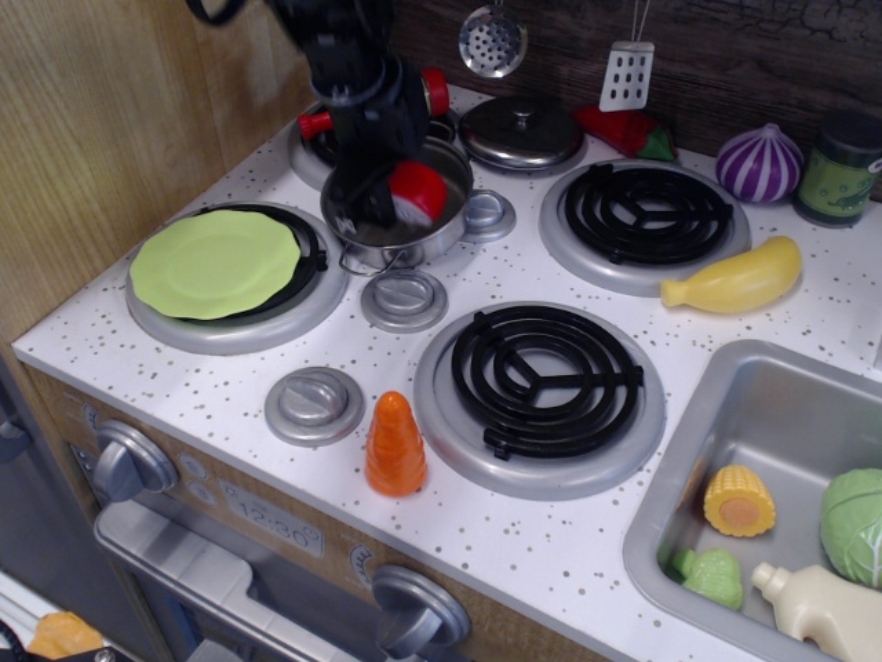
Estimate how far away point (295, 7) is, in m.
0.367
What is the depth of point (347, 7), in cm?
38.3
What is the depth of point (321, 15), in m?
0.379
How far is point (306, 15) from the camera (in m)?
0.381
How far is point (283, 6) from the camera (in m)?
0.366
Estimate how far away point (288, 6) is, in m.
0.365
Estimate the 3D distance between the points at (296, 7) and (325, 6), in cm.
1.4
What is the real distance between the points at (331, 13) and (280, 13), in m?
0.024
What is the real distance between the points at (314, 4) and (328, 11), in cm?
1.2
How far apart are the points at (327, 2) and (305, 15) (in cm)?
2.6
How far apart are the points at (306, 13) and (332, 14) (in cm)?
1.2
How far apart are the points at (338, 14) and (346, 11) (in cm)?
1.0
